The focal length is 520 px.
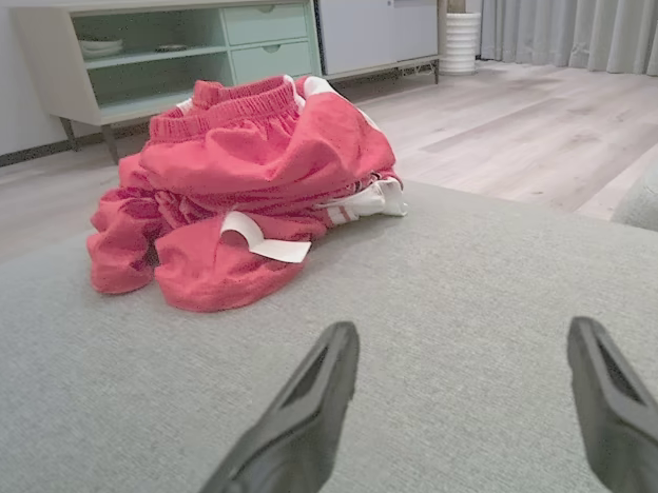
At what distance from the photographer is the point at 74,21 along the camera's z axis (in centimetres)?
205.4

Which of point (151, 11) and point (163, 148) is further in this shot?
point (151, 11)

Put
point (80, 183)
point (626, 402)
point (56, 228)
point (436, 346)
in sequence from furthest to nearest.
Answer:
1. point (80, 183)
2. point (56, 228)
3. point (436, 346)
4. point (626, 402)

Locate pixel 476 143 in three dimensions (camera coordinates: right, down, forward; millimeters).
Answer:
(573, -409, 2017)

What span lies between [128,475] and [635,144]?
2111 mm

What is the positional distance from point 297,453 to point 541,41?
4.256m

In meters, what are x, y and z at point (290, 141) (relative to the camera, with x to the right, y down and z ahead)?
(-0.024, -0.070, 0.376)

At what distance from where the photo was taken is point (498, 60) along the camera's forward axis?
4.021m

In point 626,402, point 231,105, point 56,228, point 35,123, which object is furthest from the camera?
point 35,123

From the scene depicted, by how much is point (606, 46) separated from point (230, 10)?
2589mm

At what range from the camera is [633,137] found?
1938 millimetres

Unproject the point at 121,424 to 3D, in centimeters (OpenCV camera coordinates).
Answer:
(-10.0, 8.8, 27.8)

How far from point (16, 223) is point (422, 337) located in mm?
1636

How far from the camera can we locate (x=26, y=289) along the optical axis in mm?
429

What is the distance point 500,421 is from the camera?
21.9cm

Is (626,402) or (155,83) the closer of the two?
(626,402)

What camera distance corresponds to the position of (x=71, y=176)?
2.019 meters

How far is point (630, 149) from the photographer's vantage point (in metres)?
1.813

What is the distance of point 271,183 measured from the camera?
36.0 cm

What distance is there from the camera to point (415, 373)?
0.850ft

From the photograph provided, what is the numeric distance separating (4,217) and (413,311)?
66.66 inches

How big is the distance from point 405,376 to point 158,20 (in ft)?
7.447
